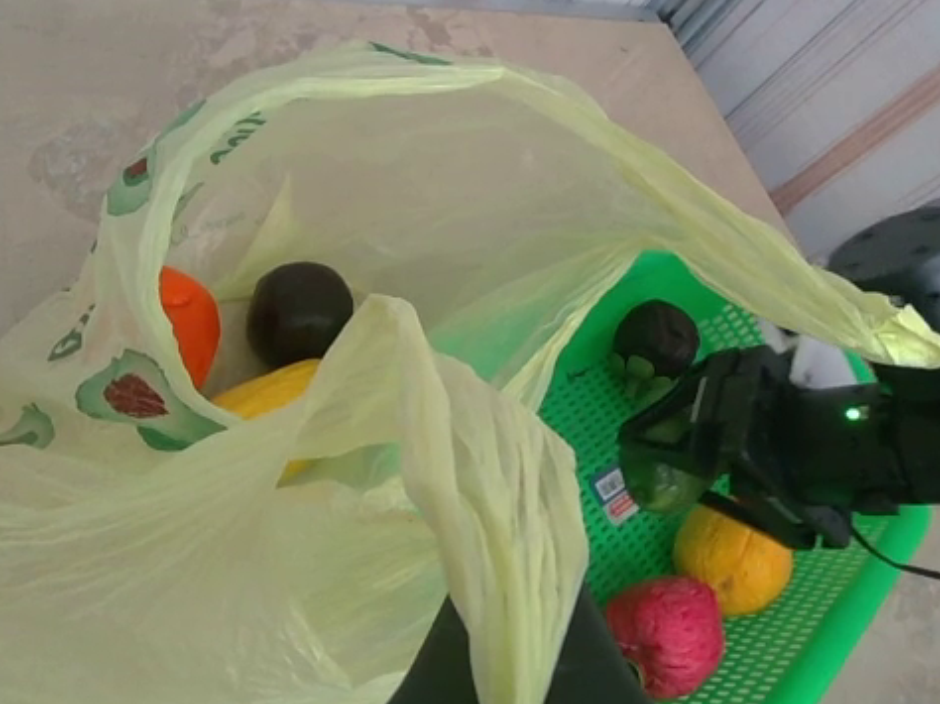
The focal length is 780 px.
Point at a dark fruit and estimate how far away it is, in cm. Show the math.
Location: (302, 302)
Edges: (248, 325), (352, 298)
Size in pixels = √((352 − 248)² + (325 − 298)²) = 107 px
Physical size ≈ 5.8 cm
Depth = focal length × physical size ÷ size in pixels = 780 × 5.8 ÷ 107 = 42.3 cm
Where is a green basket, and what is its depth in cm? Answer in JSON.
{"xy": [786, 649], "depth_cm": 44.3}
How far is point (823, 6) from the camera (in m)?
0.790
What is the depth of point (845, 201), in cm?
80.7
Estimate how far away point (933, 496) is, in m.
0.328
